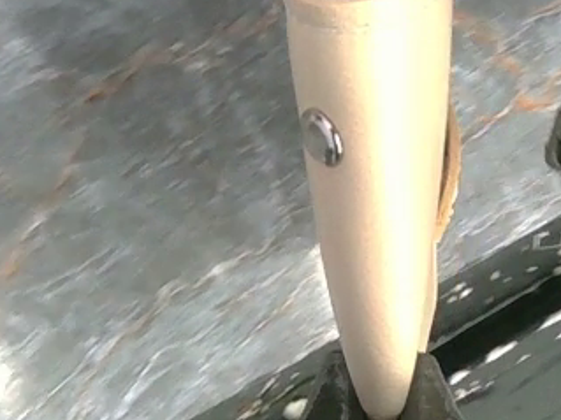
**I want to know how far the surface at (152,383) is from the camera. (Unit: centimetres) A rough figure will do. Format: JSON**
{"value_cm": 21}

**How far is the surface at (102,160) from where the picture was taken in centimetres? A rough figure will do. Format: JSON**
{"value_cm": 19}

**Please determine whether the surface at (262,269) is closer to the camera than the surface at (343,331). Format: JSON**
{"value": false}

**Out of the surface at (190,78) and the surface at (320,86), which is closer in? Format: JSON**
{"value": "surface at (320,86)"}

**Determine whether the surface at (356,243) is located at a distance greater than 7 centimeters from the camera. Format: JSON**
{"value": true}

